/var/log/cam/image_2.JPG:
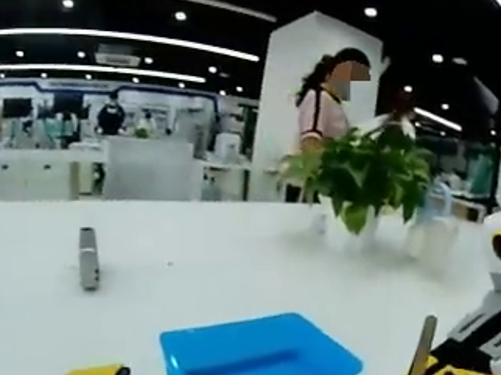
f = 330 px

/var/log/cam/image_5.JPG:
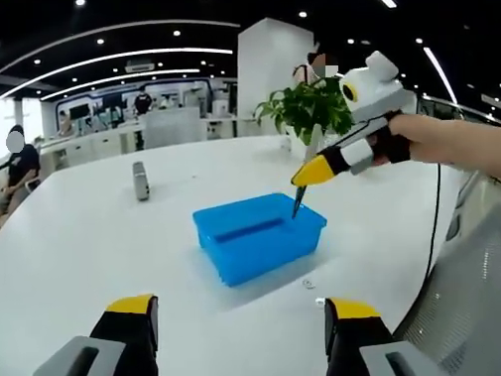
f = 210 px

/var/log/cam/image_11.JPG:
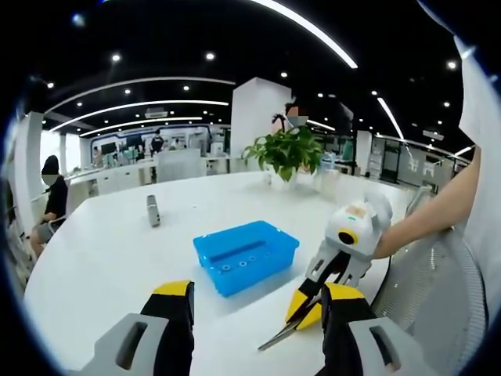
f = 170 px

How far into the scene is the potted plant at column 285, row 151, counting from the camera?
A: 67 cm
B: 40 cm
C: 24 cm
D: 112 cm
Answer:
A
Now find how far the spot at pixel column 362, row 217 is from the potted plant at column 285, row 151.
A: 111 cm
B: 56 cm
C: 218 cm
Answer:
B
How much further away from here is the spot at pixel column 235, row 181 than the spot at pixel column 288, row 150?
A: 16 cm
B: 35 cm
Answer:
B
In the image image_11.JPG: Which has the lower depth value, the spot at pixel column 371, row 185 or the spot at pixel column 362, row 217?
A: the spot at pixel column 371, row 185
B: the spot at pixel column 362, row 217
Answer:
B
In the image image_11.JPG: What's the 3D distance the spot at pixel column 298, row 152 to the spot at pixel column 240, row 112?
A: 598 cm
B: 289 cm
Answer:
B
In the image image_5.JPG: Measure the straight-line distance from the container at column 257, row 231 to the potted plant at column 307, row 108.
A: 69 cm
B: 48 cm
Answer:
B
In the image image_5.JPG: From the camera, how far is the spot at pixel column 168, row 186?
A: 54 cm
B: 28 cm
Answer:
A
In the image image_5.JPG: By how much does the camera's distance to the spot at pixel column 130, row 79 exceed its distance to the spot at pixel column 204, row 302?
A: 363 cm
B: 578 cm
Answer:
A
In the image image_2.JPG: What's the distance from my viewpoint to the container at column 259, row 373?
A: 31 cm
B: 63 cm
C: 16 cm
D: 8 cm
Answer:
A
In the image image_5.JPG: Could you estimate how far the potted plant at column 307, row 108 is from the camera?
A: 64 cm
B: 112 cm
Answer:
A
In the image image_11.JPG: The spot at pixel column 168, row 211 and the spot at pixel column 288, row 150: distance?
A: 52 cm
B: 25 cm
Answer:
A
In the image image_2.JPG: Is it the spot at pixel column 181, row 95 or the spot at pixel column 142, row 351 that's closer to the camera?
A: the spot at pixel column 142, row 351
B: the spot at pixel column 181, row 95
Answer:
A
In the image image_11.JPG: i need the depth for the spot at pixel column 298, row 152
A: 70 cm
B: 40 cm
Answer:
A
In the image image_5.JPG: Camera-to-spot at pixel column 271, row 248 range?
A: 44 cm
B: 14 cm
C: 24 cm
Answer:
C
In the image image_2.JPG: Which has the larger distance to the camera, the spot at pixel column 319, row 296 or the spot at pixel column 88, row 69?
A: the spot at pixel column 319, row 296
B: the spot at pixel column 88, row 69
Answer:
B
